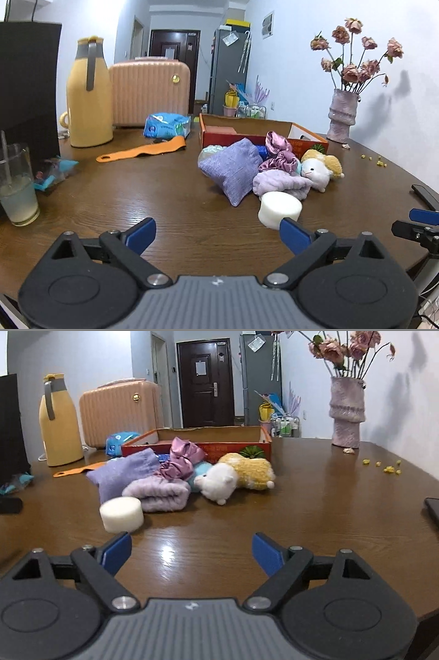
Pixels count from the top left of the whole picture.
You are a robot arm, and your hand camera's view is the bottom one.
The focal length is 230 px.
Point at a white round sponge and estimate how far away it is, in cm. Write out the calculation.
Location: (121, 514)
Edges: (101, 519), (143, 511)
Span in pixels = √((143 - 101)² + (519 - 511)²) = 43 px
Physical span ≈ 5.8 cm
Depth = focal length × physical span / span in pixels = 230 × 5.8 / 43 = 31.0 cm
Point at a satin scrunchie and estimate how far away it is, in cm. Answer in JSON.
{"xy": [183, 456], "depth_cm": 41.1}
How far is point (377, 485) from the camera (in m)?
0.37
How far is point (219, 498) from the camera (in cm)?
35.1
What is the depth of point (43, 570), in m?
0.07
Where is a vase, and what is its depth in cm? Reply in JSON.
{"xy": [346, 413], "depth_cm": 59.9}
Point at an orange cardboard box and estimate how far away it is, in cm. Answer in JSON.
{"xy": [232, 446], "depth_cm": 44.1}
